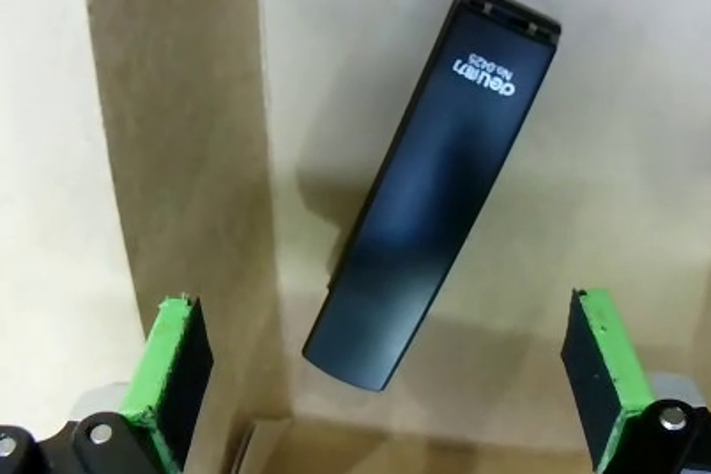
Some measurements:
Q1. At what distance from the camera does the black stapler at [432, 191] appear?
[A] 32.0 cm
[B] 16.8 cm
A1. [B]

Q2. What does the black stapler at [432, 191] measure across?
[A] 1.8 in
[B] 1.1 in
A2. [B]

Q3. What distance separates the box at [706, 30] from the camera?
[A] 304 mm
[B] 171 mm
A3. [B]

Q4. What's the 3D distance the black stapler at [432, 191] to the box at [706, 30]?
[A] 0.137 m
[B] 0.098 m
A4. [B]

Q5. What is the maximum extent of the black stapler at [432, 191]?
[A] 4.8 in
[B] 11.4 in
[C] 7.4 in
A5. [A]

